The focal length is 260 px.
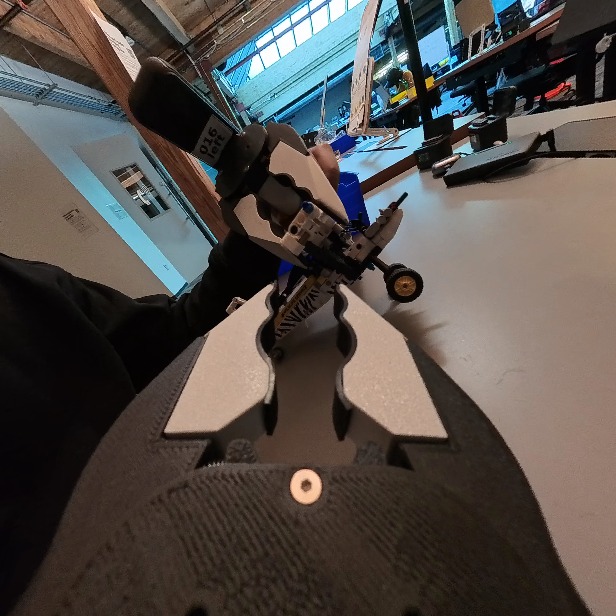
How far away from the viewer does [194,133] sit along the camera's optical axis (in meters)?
0.221

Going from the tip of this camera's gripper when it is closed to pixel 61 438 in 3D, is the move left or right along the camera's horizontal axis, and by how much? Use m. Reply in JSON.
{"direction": "left", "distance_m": 0.229}

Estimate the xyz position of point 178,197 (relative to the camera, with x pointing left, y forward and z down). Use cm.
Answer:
(236.3, 473.0, -202.9)

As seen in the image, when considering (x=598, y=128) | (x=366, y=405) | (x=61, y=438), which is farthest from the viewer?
(x=598, y=128)

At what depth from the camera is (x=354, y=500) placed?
0.157 ft

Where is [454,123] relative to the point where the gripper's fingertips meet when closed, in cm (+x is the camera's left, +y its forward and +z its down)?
(-43.4, 61.1, -53.0)

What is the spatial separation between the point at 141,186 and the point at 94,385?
5136mm

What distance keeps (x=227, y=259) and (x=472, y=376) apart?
0.937 ft

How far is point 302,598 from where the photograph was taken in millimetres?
38

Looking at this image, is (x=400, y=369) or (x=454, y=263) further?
(x=454, y=263)

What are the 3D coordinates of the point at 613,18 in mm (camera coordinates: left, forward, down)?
(-260, 220, -246)

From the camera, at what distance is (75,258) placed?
135.94 inches

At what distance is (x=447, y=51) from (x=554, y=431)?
6.491 metres

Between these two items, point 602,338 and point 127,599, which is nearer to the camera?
point 127,599

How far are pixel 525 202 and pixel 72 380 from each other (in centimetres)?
56.6

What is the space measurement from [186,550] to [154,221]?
16.886ft

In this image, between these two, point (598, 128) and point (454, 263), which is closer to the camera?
point (454, 263)

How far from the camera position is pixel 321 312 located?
1.182ft

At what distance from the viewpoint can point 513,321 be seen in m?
0.209

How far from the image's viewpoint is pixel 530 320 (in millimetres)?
203

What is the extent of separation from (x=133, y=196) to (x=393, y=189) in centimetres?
479.2

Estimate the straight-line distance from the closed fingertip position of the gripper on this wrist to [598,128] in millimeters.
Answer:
556

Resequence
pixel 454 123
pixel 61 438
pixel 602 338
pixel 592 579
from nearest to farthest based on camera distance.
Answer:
pixel 592 579, pixel 602 338, pixel 61 438, pixel 454 123

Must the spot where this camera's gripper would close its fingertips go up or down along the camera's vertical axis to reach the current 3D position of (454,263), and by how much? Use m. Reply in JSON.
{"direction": "up", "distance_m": 0.038}

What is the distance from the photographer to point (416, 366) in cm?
8.2

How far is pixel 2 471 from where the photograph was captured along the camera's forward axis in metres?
0.203

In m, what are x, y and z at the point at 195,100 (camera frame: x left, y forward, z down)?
(0.089, 0.204, -0.163)
